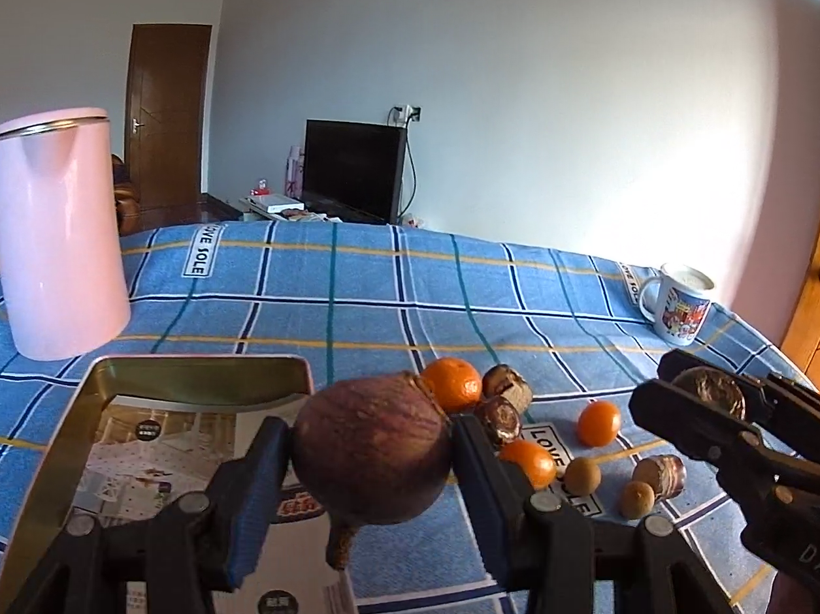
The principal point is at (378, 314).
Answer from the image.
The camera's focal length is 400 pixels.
<question>position of the printed mug wrt camera, x right, y down, z forward, units metres?</question>
<answer>(0.429, -0.032, 0.434)</answer>
<question>Taking the camera as the origin, where is the pink kettle? Express it as x, y, z in metres along x right, y down, z forward.</question>
<answer>(-0.258, -0.076, 0.249)</answer>
